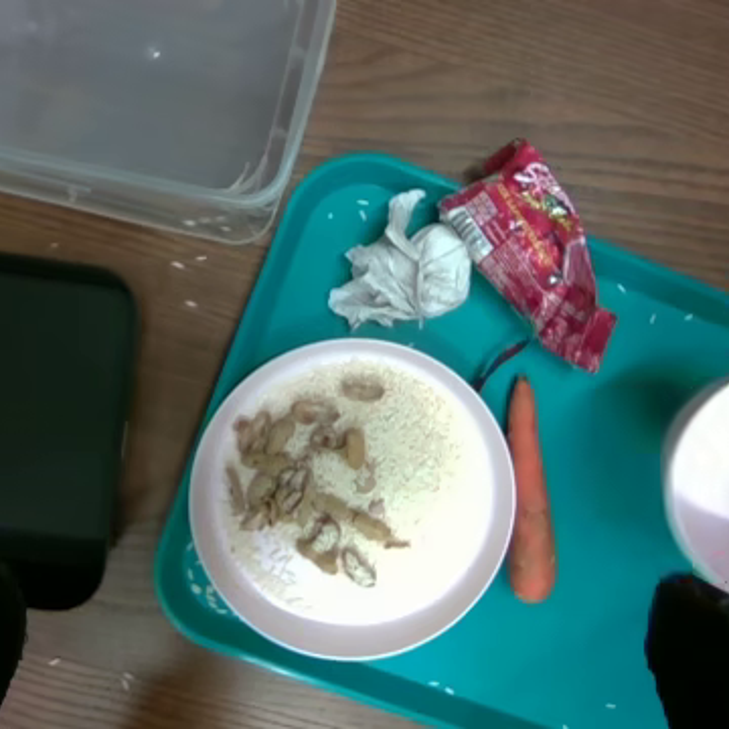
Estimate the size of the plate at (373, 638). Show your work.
True span ≈ 18.5 cm
Opposite edges: (191, 499), (513, 499)
Span in pixels = 513 − 191 = 322 px
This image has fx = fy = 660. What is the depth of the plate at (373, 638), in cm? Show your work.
Distance from the camera = focal length × true span / span in pixels = 660 × 18.5 / 322 = 37.9 cm
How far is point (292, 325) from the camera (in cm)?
38.7
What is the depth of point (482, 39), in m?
0.389
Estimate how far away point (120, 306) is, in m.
0.381
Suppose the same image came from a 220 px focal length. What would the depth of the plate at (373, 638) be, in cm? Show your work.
Distance from the camera = focal length × true span / span in pixels = 220 × 18.5 / 322 = 12.6 cm
